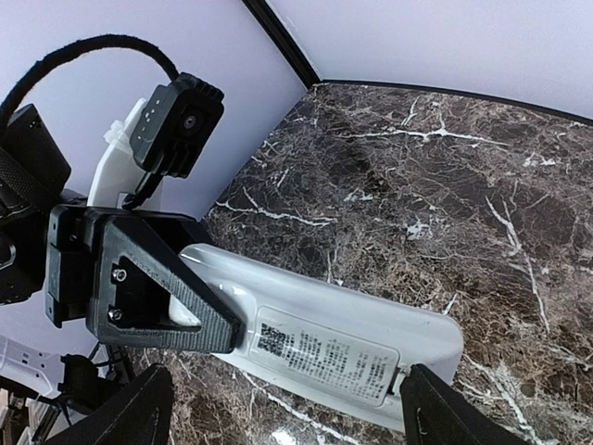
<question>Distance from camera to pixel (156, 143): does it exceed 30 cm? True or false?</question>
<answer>false</answer>
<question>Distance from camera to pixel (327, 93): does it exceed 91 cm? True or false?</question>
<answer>false</answer>
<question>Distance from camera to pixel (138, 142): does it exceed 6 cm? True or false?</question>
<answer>true</answer>
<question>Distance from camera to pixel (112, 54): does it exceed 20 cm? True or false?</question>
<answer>true</answer>
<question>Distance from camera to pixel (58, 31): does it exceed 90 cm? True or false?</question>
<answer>false</answer>
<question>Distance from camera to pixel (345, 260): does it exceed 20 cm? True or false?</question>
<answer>true</answer>
